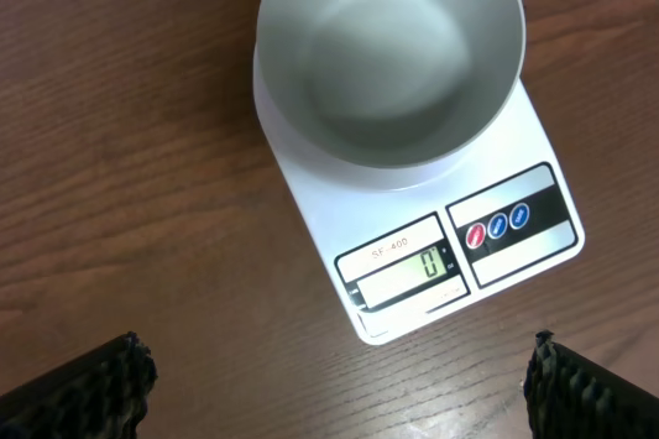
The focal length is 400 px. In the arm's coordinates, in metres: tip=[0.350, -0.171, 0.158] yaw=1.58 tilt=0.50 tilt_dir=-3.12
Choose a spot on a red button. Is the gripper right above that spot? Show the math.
Red button: pixel (477, 233)
Spot straight below the gripper: (341, 291)
Error right in the picture ≈ 0.081 m
Error up in the picture ≈ 0.036 m
Picture right, in the arm's axes = (cos(yaw), sin(yaw)) = (cos(1.58), sin(1.58)) = (-0.009, 1.000)
Picture up, in the arm's axes = (-sin(yaw), cos(yaw)) = (-1.000, -0.009)
Move = error right × picture right + error up × picture up = 0.081 × (-0.009, 1.000) + 0.036 × (-1.000, -0.009) = (-0.037, 0.081) m
Goal = tip + move = (0.350, -0.171) + (-0.037, 0.081) = (0.313, -0.090) m
Length of the move = √((-0.037)² + 0.081²) = 0.089 m
Lined up (within 0.02 m)? 0.089 ≥ 0.02, so no
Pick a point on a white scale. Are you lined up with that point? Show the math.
White scale: pixel (435, 233)
Spot straight below the gripper: (341, 291)
Error right in the picture ≈ 0.056 m
Error up in the picture ≈ 0.035 m
Picture right, in the arm's axes = (cos(yaw), sin(yaw)) = (cos(1.58), sin(1.58)) = (-0.009, 1.000)
Picture up, in the arm's axes = (-sin(yaw), cos(yaw)) = (-1.000, -0.009)
Move = error right × picture right + error up × picture up = 0.056 × (-0.009, 1.000) + 0.035 × (-1.000, -0.009) = (-0.036, 0.056) m
Goal = tip + move = (0.350, -0.171) + (-0.036, 0.056) = (0.314, -0.115) m
Length of the move = √((-0.036)² + 0.056²) = 0.067 m
Lined up (within 0.02 m)? 0.067 ≥ 0.02, so no
